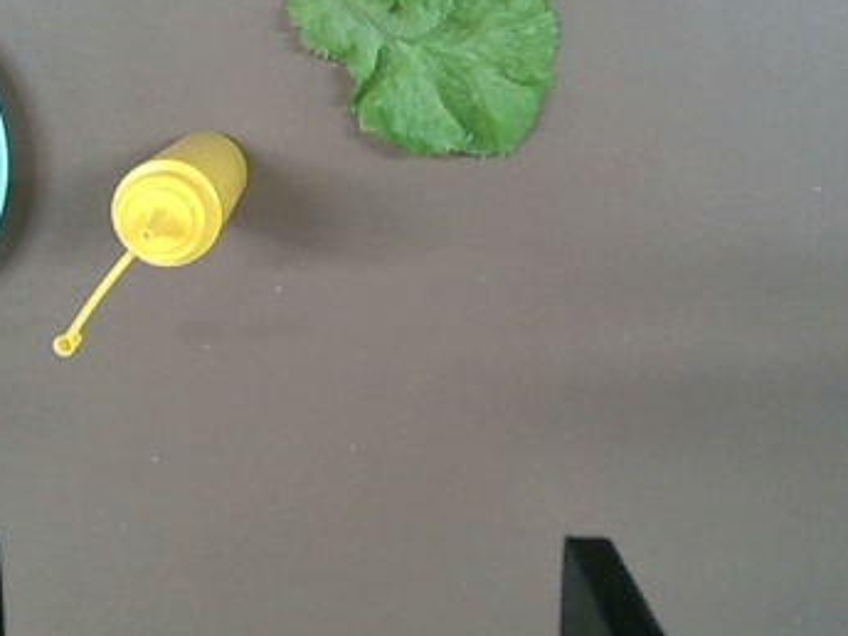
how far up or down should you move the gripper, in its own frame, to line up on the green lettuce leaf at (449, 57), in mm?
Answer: Up: 101 mm.
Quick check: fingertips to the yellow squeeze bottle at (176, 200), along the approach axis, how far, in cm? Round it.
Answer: 24 cm.
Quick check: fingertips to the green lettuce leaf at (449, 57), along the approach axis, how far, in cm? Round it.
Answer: 38 cm.
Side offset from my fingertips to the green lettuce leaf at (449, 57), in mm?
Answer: Right: 68 mm.
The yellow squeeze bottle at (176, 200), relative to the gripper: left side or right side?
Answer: Left.
